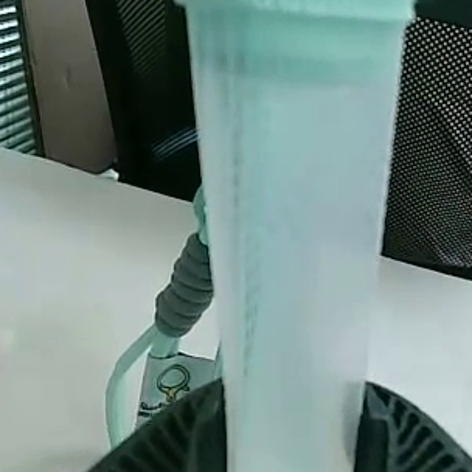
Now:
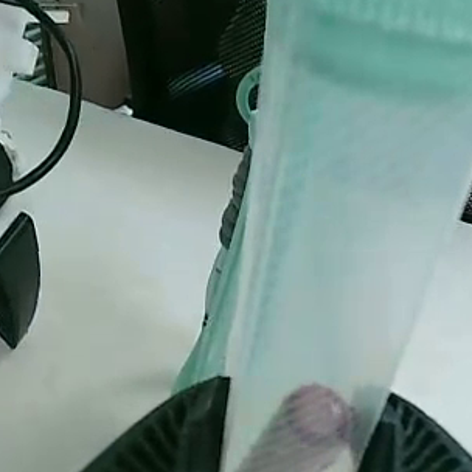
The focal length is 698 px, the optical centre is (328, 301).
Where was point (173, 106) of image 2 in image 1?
[156, 169]
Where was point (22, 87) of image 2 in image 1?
[10, 156]
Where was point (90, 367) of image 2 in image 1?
[78, 429]
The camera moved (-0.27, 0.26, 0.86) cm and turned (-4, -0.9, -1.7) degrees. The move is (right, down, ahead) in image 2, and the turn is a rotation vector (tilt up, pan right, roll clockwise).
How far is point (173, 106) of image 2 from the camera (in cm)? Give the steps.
Match in image 1: (156, 169)
Lens distortion: small
With the camera's turn undone = (156, 169) rotated by (4, 0.9, 1.7) degrees = (170, 113)
Shift in y = 113 - 106 = 7 px, too small to triangulate
Depth ≈ 69.3 cm
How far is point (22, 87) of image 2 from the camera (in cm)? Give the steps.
Match in image 1: (10, 156)
Lens distortion: small
With the camera's turn undone = (10, 156) rotated by (4, 0.9, 1.7) degrees = (23, 96)
Shift in y = 96 - 87 = 9 px, too small to triangulate
Depth ≈ 44.9 cm
